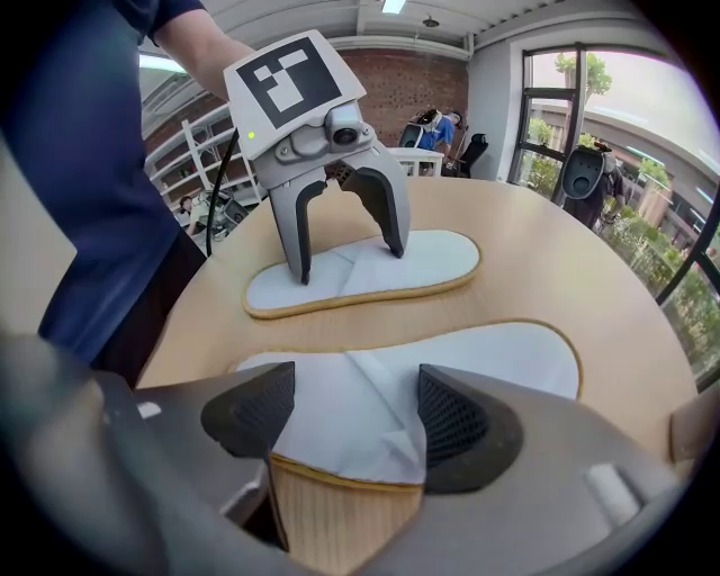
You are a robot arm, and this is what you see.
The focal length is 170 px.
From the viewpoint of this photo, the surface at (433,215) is 0.266 m away.
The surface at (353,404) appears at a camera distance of 0.087 m.
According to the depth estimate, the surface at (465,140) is 2.116 m from the camera.
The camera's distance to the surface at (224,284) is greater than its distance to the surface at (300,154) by 0.070 m.
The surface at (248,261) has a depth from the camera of 0.216 m.
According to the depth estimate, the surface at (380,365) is 0.100 m from the camera.
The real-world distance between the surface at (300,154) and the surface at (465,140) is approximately 3.612 m.
